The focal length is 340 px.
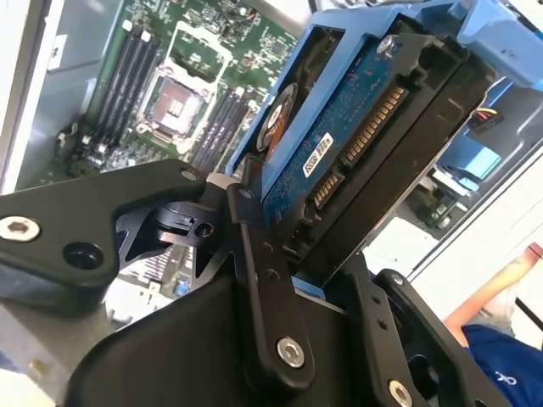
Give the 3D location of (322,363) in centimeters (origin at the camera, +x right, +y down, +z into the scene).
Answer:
(1.2, 3.8, 7.8)

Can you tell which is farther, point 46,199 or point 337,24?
point 337,24

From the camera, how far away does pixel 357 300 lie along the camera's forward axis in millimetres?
96

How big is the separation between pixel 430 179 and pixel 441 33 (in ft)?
1.068

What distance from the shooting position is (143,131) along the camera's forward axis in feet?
1.420

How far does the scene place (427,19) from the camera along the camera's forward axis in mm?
94

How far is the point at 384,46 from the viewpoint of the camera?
0.100 m

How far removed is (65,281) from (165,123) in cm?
39.7

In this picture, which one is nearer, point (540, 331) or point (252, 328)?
point (252, 328)

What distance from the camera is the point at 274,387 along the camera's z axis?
60mm

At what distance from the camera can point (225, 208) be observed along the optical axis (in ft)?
0.372

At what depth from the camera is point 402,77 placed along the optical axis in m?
0.091

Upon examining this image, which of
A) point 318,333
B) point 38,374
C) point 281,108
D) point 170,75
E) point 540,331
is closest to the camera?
point 38,374

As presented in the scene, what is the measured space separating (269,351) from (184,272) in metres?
0.370

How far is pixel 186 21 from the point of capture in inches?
14.74

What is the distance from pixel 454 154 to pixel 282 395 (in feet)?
1.128

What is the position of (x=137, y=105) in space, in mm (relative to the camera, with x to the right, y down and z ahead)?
(-166, -120, 417)
